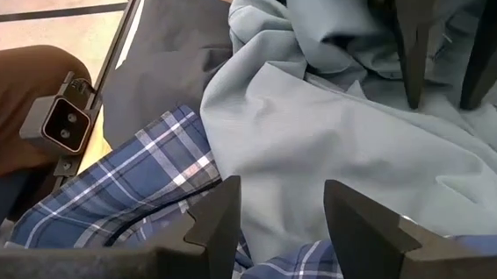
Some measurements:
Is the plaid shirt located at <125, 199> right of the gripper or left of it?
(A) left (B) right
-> A
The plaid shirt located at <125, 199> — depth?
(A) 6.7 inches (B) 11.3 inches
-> A
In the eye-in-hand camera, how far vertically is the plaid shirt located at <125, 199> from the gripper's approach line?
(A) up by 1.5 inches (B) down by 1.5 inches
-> B
